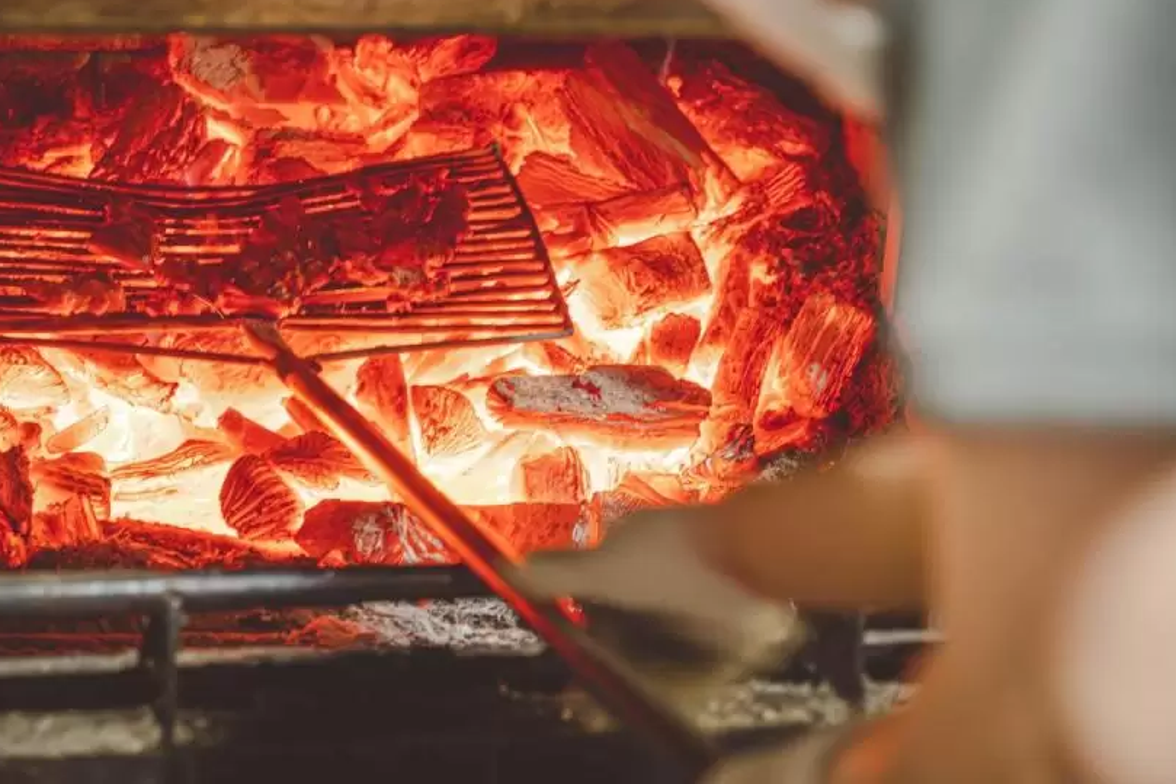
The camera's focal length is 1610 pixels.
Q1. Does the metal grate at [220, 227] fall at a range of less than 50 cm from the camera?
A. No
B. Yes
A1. A

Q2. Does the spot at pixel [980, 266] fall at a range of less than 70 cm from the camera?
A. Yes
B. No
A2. A

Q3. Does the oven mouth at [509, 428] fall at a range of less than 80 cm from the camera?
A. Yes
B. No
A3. B

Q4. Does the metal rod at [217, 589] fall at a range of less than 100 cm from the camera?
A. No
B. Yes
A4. B

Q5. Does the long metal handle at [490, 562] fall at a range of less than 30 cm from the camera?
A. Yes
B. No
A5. B

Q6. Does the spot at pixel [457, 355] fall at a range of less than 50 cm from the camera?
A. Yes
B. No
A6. B

